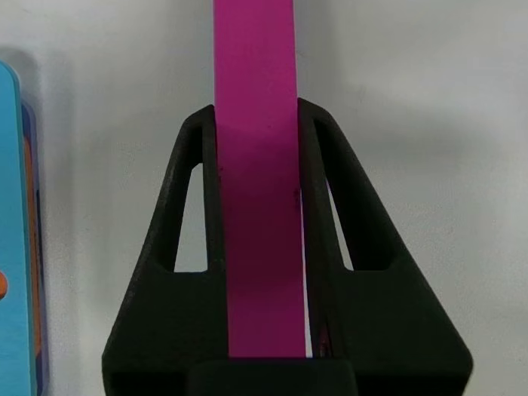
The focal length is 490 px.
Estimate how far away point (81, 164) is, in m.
0.136
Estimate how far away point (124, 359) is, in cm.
7.3
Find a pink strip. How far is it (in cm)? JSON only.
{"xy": [253, 16], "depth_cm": 12.1}
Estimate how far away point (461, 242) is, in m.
0.133
